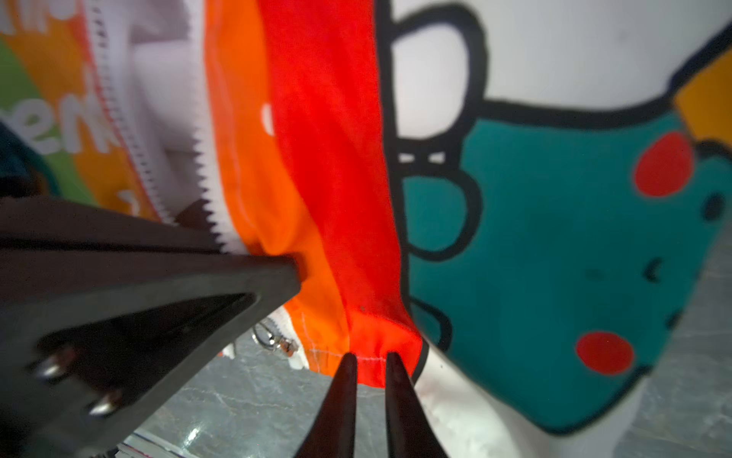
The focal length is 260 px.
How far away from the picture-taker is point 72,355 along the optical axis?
7.1 centimetres

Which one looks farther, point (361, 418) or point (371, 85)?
point (361, 418)

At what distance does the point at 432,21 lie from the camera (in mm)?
60

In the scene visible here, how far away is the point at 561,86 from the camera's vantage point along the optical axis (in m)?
0.061

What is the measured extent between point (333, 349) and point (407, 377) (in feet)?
0.175

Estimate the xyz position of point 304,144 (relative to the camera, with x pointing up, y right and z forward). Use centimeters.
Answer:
(2.2, -2.0, 7.7)

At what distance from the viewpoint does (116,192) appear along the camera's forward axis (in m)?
0.128

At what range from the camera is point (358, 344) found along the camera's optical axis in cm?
11.3

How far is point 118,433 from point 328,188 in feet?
0.331

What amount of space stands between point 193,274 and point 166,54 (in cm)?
7.5

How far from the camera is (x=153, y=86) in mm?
95

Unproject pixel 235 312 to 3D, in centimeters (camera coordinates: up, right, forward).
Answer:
(-3.0, -4.8, 9.2)

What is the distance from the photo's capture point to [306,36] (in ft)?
0.216

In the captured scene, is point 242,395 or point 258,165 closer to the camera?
point 258,165

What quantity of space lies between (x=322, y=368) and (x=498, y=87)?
13.9cm

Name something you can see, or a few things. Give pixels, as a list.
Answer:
- metal pull ring (273, 337)

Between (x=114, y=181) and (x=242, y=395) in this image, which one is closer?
(x=114, y=181)

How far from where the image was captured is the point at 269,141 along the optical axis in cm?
7.7
